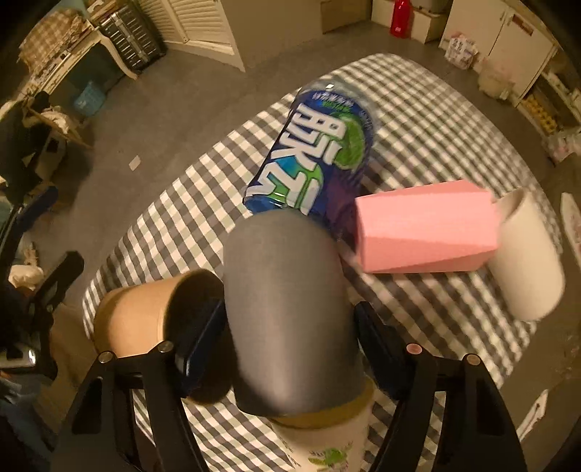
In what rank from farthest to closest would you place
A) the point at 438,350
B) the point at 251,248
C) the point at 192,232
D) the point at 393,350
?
the point at 192,232 > the point at 438,350 > the point at 251,248 > the point at 393,350

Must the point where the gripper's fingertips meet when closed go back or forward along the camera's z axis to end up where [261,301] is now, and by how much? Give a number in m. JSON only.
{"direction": "back", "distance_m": 0.038}

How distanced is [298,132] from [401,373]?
4.85 inches

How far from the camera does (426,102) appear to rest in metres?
0.184

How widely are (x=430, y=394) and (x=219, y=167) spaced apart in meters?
0.214

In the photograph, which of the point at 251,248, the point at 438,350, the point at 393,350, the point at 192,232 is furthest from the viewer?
the point at 192,232

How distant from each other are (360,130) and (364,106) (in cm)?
2.2

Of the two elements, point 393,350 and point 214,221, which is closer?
point 393,350

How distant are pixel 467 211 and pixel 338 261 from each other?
8.4 centimetres

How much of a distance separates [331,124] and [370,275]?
0.106 meters

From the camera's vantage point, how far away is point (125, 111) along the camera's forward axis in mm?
1014

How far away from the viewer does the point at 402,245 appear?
0.362 feet

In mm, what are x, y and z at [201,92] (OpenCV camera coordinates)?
(-465, -795, 911)

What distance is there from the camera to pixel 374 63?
20.4 centimetres

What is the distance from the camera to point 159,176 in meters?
0.828

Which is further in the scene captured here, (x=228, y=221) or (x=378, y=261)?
(x=228, y=221)

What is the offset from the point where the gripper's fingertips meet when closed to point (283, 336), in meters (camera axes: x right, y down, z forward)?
(-0.004, 0.000, -0.047)

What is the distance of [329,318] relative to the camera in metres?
0.089

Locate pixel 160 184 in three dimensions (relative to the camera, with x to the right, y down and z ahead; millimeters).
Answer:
(-555, -250, 818)

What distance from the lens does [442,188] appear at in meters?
0.113

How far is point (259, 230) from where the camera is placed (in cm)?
10.7

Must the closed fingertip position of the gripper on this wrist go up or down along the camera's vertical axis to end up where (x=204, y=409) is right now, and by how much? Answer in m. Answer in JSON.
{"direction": "down", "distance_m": 0.108}

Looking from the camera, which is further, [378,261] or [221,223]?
[221,223]

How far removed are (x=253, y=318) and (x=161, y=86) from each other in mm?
1614

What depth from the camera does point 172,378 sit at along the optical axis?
60 mm

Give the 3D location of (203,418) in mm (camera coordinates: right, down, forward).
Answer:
(-78, 155, 143)

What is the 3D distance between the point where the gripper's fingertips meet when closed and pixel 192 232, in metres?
0.109
